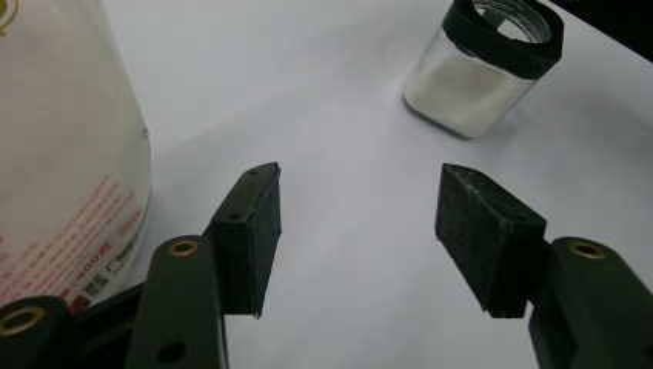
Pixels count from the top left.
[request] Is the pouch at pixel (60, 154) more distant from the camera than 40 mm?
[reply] yes
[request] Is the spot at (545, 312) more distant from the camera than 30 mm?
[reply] yes
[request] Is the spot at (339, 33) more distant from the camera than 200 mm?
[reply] yes
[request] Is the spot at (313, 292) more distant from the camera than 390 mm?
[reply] no
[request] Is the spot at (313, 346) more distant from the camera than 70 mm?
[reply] yes
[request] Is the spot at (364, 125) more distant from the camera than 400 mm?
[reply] no
